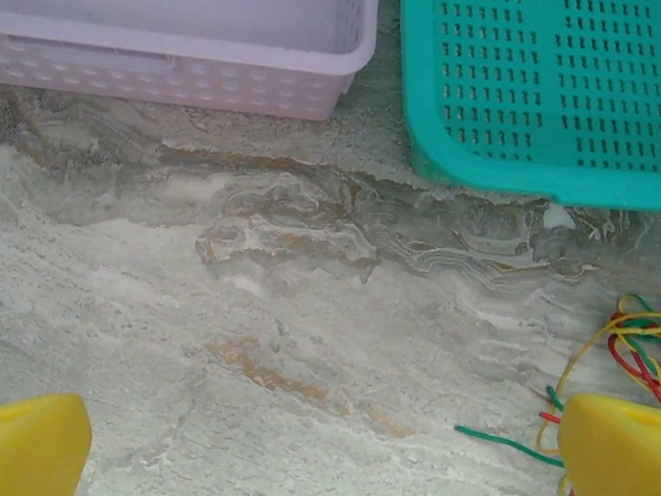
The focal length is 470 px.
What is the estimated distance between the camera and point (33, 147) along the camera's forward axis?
0.27 meters

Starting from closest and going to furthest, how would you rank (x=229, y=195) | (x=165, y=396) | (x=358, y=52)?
(x=358, y=52) → (x=165, y=396) → (x=229, y=195)

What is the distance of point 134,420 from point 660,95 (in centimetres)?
39.6

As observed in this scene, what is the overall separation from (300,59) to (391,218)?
11.6 cm

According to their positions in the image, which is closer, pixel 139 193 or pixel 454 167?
pixel 454 167

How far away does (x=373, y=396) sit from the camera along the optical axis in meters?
0.27

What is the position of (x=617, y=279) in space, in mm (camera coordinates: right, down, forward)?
(183, 20, 304)

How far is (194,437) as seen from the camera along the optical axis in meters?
0.25

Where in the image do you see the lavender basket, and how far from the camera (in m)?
(166,69), 0.227 m

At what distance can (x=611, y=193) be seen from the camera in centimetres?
19.4

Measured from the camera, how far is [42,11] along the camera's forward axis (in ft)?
0.91

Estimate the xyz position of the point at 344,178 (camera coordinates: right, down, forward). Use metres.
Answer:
(0.009, -0.042, 0.290)

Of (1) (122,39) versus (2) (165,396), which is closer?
(1) (122,39)

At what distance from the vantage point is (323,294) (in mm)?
276

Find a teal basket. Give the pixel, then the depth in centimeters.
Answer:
(552,75), 32.0 centimeters

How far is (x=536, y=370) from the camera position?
0.29 metres

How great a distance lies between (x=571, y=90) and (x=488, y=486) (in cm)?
25.7

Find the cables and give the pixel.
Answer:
(648, 352)

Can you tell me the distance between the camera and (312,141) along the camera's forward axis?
29.1 centimetres

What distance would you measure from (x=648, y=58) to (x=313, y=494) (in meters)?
0.36
